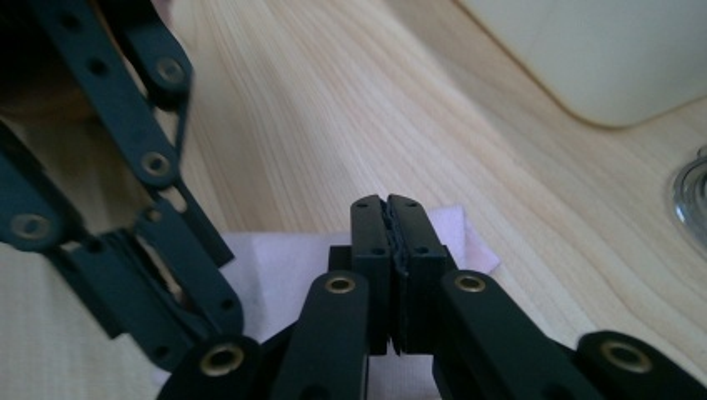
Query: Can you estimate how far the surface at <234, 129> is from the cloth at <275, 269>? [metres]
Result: About 0.085 m
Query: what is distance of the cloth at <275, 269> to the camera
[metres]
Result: About 0.106 m
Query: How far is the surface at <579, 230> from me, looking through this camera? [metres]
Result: About 0.147 m
